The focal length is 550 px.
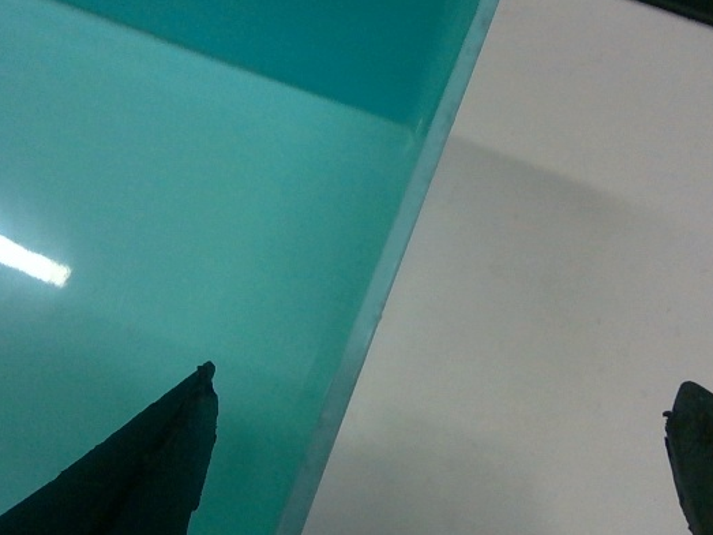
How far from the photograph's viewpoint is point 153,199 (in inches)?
7.85

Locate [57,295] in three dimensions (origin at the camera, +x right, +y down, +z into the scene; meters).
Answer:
(-0.100, 0.009, 0.189)

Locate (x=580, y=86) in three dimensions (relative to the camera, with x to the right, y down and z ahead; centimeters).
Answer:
(9.9, -8.0, 23.4)

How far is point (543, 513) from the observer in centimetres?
17.7

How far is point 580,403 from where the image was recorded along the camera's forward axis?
18.9 cm

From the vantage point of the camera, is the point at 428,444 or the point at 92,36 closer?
the point at 428,444

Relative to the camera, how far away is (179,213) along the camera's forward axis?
198 millimetres

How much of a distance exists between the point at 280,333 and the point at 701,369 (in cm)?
15.6

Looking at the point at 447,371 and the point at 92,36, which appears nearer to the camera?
the point at 447,371

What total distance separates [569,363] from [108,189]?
0.583ft

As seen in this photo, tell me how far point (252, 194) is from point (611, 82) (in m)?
0.165

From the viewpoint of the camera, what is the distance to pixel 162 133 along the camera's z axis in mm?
207

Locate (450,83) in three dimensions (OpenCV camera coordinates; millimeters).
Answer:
(17, -34, 100)

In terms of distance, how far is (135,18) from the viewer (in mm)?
215

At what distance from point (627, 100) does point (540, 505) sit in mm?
174

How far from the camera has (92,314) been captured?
18.7 centimetres

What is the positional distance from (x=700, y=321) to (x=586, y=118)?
0.096 meters

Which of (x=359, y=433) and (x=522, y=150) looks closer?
(x=359, y=433)

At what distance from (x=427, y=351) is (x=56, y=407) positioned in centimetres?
12.2

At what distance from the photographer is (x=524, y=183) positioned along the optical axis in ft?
0.711

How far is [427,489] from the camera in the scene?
178mm
